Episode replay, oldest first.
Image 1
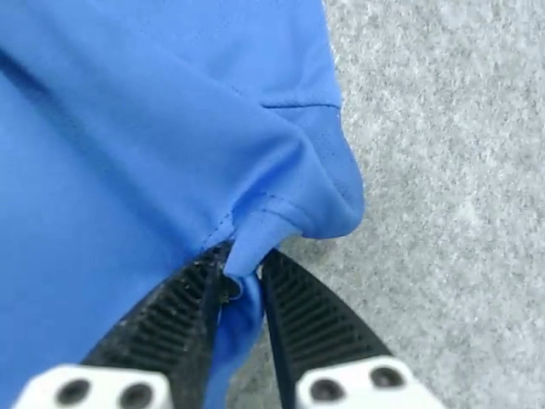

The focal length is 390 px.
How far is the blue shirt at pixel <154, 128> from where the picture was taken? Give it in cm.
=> The blue shirt at pixel <154, 128> lies at roughly 12.1 cm from the camera.
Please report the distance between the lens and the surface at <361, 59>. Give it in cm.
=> The camera is separated from the surface at <361, 59> by 14.7 cm.
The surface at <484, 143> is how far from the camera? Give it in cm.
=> The surface at <484, 143> appears at a camera distance of 17.5 cm.
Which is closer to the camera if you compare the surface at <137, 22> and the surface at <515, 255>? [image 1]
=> From the camera's viewpoint, the closer of the surface at <137, 22> and the surface at <515, 255> is the surface at <137, 22>.
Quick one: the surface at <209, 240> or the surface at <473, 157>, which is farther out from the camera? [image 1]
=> Between the surface at <209, 240> and the surface at <473, 157>, the one that lies farther from the camera is the surface at <473, 157>.
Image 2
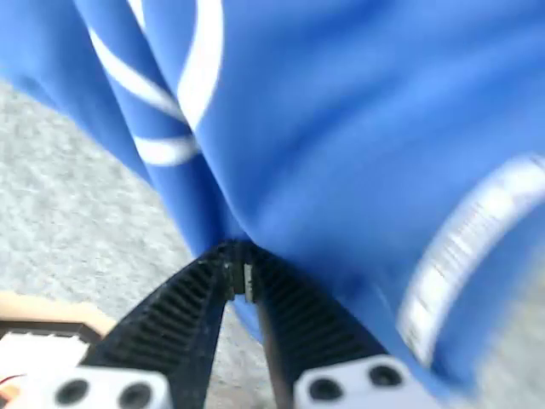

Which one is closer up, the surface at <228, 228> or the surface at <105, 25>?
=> From the camera's viewpoint, the closer of the surface at <228, 228> and the surface at <105, 25> is the surface at <105, 25>.
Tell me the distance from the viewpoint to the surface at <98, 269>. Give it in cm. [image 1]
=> The surface at <98, 269> lies at roughly 12.4 cm from the camera.
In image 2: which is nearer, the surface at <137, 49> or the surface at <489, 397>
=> Of the surface at <137, 49> and the surface at <489, 397>, the shallower in depth is the surface at <137, 49>.
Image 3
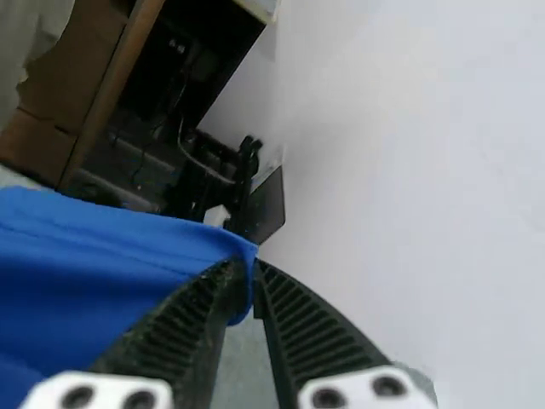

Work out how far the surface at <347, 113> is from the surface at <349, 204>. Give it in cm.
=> The vector from the surface at <347, 113> to the surface at <349, 204> has a length of 19.7 cm.
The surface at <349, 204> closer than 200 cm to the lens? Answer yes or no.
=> Yes.
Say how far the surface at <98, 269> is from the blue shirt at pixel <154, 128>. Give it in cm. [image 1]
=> As the crow flies, the surface at <98, 269> to the blue shirt at pixel <154, 128> is 4.8 cm.
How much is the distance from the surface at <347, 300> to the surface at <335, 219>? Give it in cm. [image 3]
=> The distance separating the surface at <347, 300> and the surface at <335, 219> is roughly 15.2 cm.
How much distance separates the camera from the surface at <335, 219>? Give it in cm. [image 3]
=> Judging by eye, the surface at <335, 219> is 70.4 cm from the camera.
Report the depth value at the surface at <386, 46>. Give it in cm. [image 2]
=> The surface at <386, 46> appears at a camera distance of 9.4 cm.
